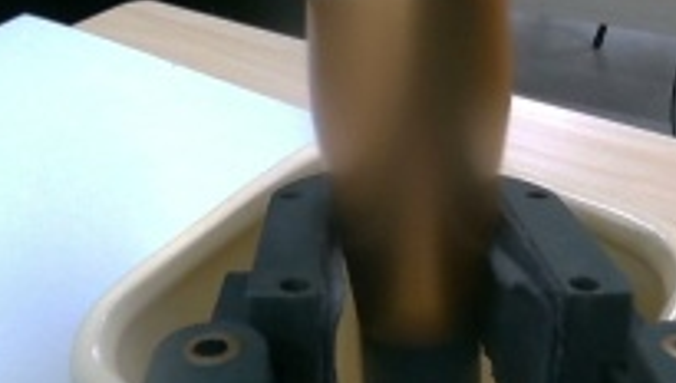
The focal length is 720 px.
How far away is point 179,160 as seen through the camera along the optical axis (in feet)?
1.175

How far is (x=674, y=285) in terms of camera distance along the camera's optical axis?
0.360 ft

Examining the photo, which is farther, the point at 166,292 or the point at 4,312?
the point at 4,312

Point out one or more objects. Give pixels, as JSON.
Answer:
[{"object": "big brush", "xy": [407, 127]}]

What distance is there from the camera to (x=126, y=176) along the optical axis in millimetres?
353

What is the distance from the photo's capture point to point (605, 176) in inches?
13.43

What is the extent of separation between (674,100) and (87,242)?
1.347 meters

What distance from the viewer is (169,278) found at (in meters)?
0.125

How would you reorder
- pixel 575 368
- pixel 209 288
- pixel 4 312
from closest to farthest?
pixel 575 368, pixel 209 288, pixel 4 312

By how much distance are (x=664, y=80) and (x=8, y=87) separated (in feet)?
4.973

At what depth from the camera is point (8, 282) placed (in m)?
0.299

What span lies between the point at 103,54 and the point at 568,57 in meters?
1.526

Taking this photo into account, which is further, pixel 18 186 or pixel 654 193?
pixel 18 186

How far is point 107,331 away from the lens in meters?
0.110

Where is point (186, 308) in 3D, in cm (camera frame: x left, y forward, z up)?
(2.6, 12.3, -2.0)

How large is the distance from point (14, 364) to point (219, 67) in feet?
0.897

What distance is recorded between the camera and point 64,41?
1.655 ft

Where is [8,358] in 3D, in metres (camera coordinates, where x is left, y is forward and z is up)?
(0.121, 0.263, -0.061)
